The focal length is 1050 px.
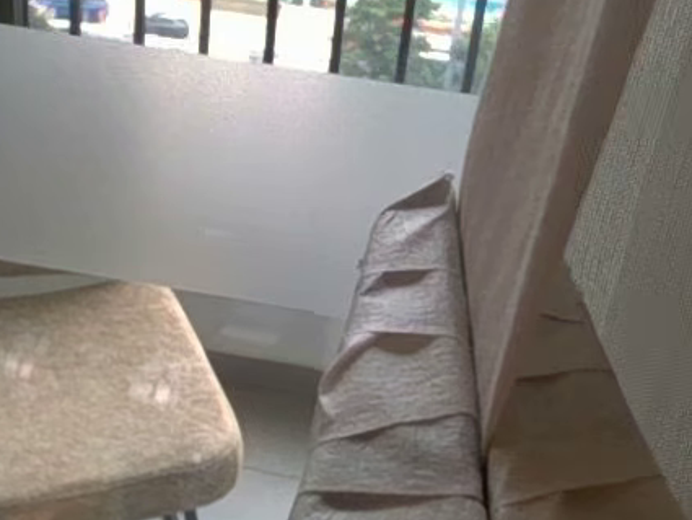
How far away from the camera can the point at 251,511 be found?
185.1cm

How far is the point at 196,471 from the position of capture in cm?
140.0

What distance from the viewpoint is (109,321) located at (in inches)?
65.94

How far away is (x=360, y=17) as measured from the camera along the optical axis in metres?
1.90

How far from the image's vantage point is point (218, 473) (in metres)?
1.42

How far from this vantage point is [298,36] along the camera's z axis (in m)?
1.90
